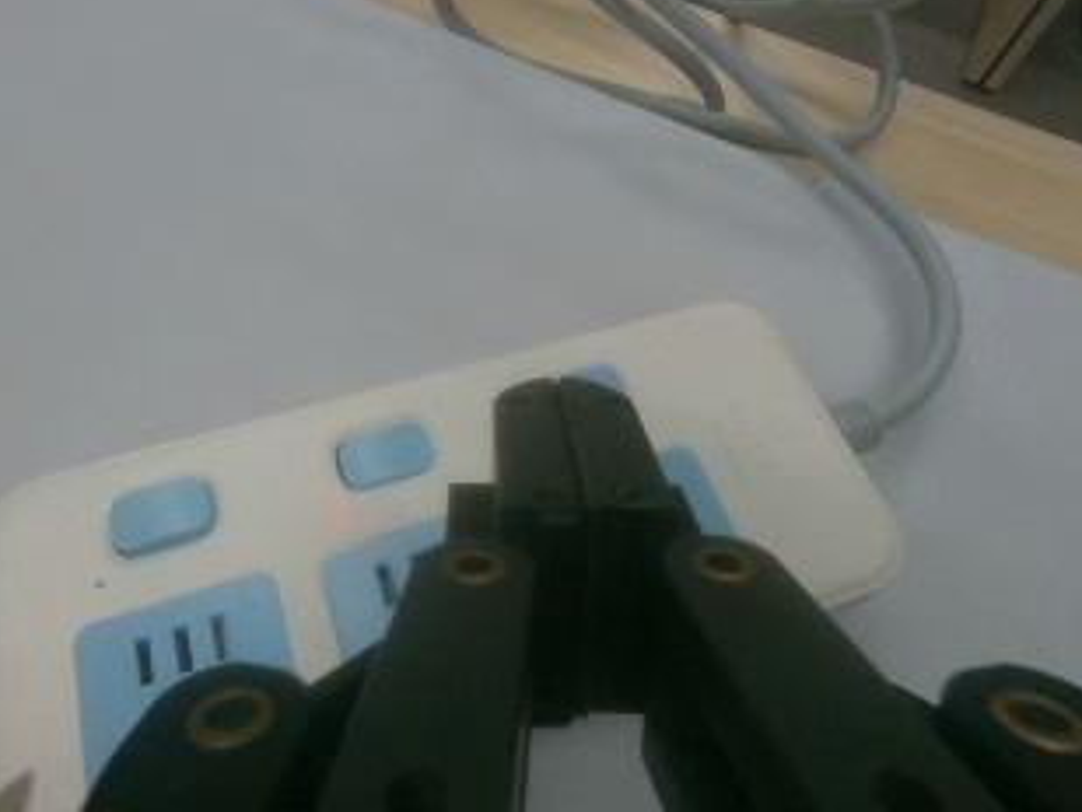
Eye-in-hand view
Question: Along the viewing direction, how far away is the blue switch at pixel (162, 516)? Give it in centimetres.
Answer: Approximately 13.8 centimetres.

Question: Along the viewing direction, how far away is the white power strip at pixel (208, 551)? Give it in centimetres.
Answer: Approximately 13.7 centimetres.

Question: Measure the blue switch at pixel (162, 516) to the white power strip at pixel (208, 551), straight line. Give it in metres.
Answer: About 0.010 metres.

